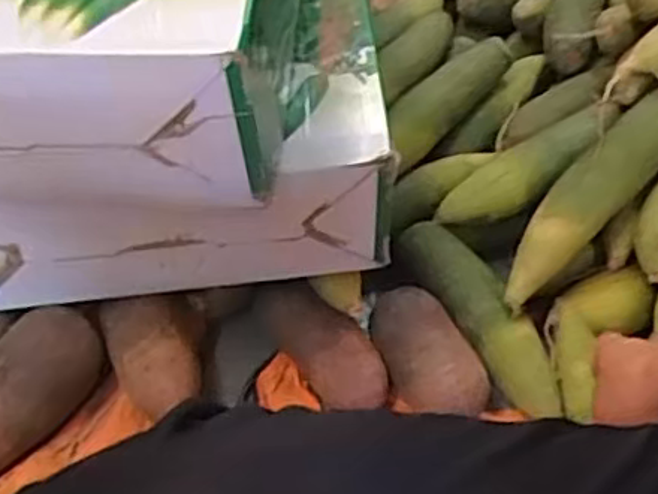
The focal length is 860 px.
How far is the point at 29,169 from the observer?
1.790ft

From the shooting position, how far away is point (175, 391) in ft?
2.272

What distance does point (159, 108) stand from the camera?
48.9 centimetres

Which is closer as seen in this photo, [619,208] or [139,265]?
[139,265]

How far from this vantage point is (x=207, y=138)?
514 millimetres

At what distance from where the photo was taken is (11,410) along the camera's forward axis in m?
0.662

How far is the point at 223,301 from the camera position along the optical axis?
2.485 ft

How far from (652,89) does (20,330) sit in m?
0.594

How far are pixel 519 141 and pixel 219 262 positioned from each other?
1.085 feet

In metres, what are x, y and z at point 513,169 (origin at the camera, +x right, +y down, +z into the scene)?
(0.171, -0.071, 0.797)

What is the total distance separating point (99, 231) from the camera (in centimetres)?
62.9

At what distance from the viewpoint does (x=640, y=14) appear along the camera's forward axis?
2.653 feet

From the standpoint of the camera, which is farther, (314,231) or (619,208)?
(619,208)

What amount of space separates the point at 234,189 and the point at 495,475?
31.5 centimetres

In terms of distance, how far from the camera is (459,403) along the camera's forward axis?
0.705 meters

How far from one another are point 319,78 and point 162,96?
0.195 m

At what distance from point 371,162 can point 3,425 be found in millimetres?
348

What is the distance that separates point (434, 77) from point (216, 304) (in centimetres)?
32.3

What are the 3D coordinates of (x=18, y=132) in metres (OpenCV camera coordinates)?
(-0.186, -0.069, 0.511)

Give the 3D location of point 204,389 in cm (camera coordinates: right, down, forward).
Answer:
(-10.8, 12.4, 74.0)

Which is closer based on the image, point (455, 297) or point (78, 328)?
point (78, 328)

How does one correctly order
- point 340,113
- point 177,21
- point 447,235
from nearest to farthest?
point 177,21 → point 340,113 → point 447,235

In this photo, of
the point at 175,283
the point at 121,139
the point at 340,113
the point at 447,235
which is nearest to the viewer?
the point at 121,139
